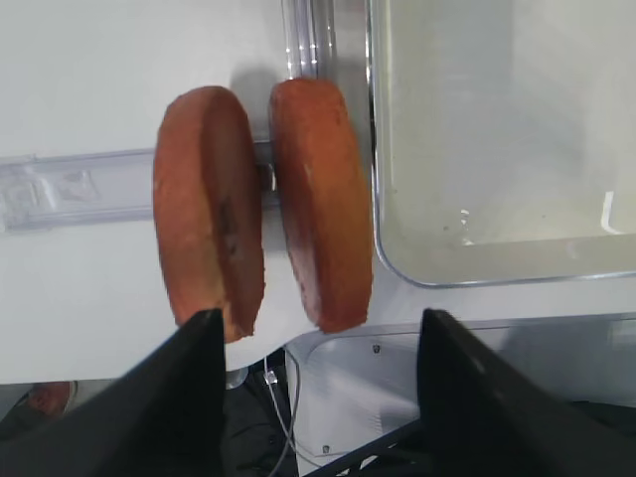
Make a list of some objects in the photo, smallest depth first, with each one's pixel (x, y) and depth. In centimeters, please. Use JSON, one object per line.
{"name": "clear plastic tray", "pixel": [505, 146], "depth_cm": 23.0}
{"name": "clear plastic tray", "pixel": [49, 193], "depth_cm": 24.4}

